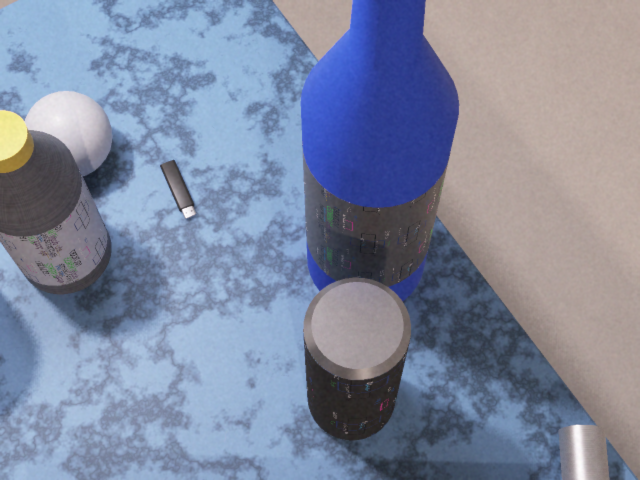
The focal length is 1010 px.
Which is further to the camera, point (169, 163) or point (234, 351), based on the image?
point (169, 163)

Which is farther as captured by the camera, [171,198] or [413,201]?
[171,198]

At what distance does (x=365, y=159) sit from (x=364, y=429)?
18.5 centimetres

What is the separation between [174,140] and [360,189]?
240mm

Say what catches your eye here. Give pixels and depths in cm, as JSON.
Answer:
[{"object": "can", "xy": [354, 356], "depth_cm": 48.7}, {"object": "plug", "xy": [178, 189], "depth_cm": 67.0}]

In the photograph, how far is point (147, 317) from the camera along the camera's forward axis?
2.094 feet

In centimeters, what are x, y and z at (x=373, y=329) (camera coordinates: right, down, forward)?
(2.6, 4.4, 49.3)

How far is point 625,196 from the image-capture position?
1357 millimetres

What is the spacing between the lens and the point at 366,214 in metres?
0.51

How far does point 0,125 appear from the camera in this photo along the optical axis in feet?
1.72

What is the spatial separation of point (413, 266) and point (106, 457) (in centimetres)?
21.5

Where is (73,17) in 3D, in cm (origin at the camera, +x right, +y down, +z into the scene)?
(-17.9, -16.1, 73.4)

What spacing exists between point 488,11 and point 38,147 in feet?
3.48

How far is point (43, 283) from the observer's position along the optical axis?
2.066 ft

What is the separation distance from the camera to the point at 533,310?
1291mm

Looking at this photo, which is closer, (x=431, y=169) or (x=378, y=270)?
(x=431, y=169)

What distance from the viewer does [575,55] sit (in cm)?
145.1

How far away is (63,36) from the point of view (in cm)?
72.7
